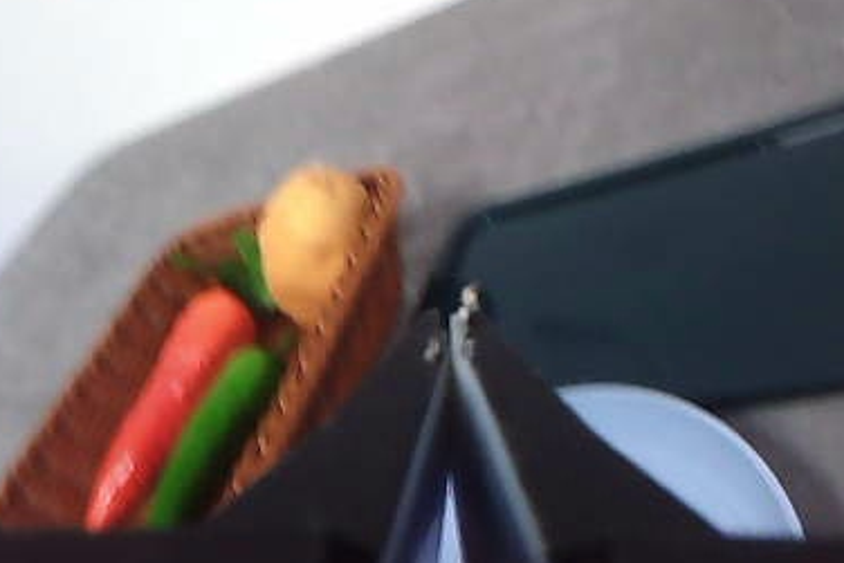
Can you tell me the distance from the gripper's fingers to the green pepper? In meters, please. 0.397
